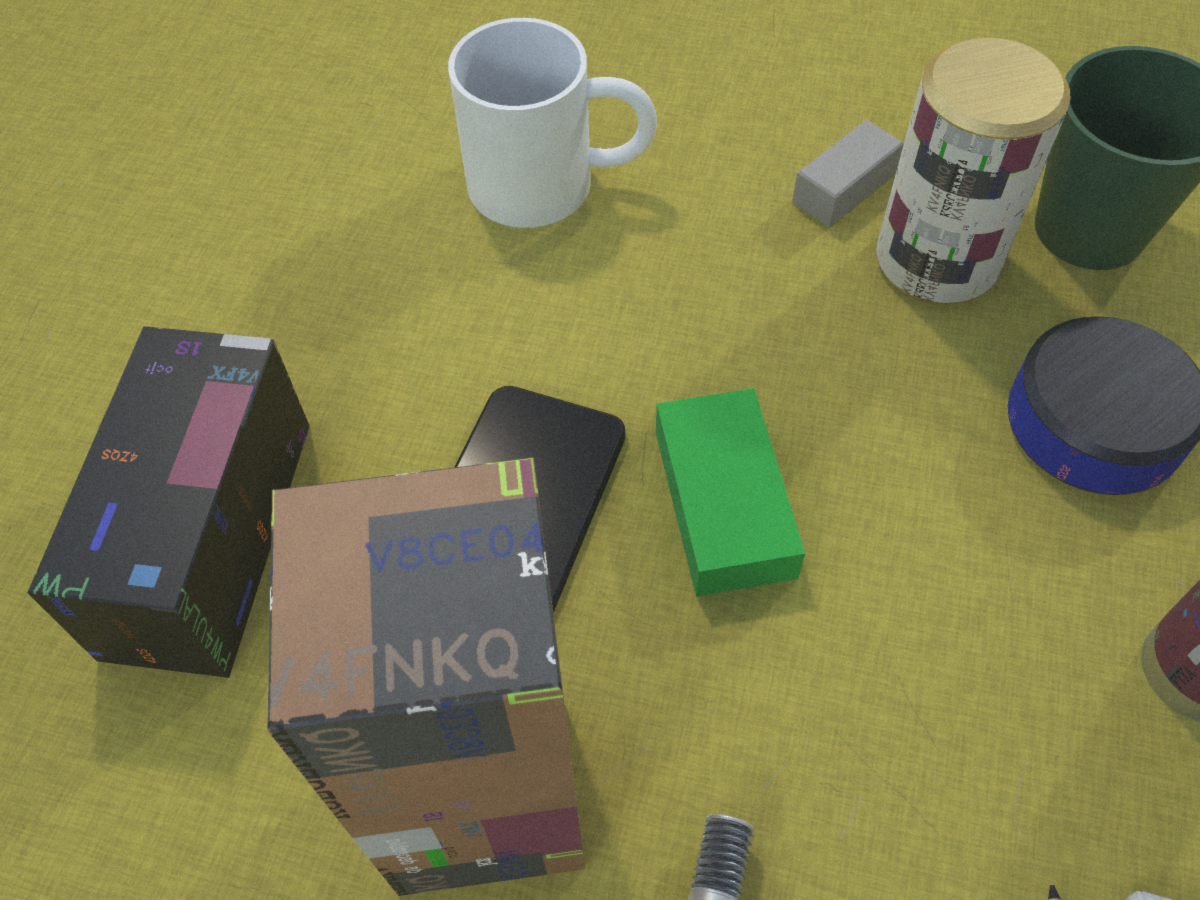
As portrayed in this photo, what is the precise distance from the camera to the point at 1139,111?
0.61 metres

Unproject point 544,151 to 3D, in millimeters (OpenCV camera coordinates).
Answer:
(-29, -155, 601)

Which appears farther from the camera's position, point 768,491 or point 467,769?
point 768,491

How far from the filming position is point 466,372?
59.2cm

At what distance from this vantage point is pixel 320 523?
0.32 meters

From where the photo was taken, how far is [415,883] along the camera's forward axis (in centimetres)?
44.2

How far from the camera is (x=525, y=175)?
0.61m

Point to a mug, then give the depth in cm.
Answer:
[537, 140], 59.3 cm

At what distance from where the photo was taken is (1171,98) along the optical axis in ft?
1.95

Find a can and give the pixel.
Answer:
(1106, 405)

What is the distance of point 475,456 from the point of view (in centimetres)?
55.5

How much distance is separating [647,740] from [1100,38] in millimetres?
531

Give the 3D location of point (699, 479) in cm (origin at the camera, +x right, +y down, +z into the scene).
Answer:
(4.5, 1.3, 52.6)

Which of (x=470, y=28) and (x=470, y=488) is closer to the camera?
(x=470, y=488)

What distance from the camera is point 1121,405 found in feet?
1.75

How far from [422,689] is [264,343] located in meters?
0.27

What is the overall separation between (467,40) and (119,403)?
0.852 ft

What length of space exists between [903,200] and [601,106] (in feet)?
0.69
